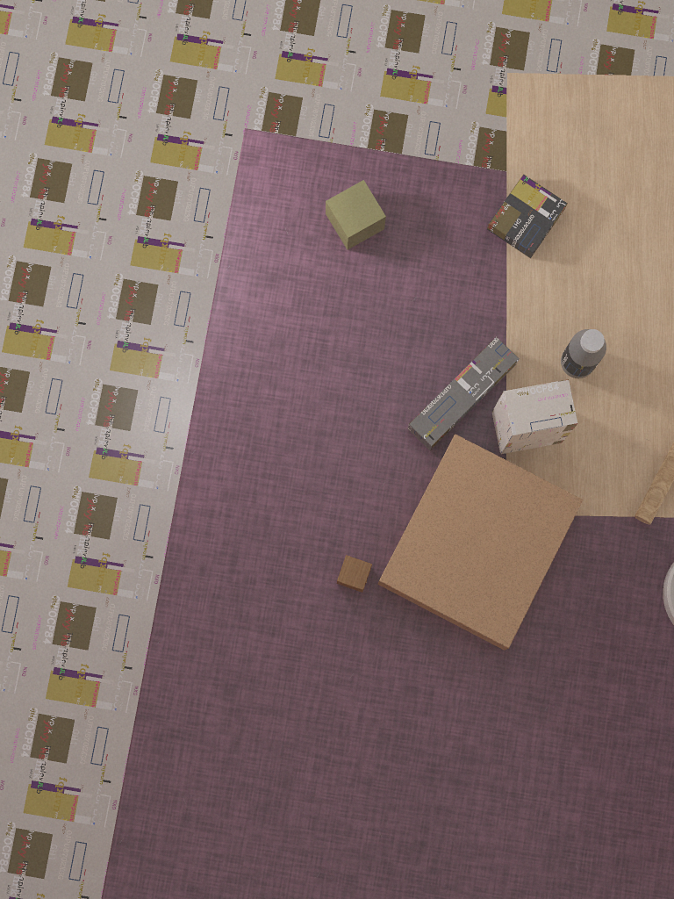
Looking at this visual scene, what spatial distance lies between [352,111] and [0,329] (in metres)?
0.780

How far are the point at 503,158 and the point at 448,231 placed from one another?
841mm

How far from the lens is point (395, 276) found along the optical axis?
2.442 meters

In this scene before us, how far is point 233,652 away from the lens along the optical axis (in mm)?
2354

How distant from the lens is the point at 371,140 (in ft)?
10.659

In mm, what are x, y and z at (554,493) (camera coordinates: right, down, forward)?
(296, 60, 2335)

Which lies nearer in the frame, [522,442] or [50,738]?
[522,442]

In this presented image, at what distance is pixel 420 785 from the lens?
232.8cm

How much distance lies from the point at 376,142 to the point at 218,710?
1326 millimetres

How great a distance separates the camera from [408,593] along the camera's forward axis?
2311mm

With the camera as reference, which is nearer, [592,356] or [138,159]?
[592,356]

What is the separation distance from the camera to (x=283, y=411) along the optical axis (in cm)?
241.0

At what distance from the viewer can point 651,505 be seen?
7.763ft

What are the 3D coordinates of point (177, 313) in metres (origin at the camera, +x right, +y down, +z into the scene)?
(-0.296, -0.252, 3.191)

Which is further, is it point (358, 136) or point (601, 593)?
point (358, 136)

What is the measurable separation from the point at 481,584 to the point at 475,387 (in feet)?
0.900

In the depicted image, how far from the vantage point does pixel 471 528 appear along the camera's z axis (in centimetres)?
232.6
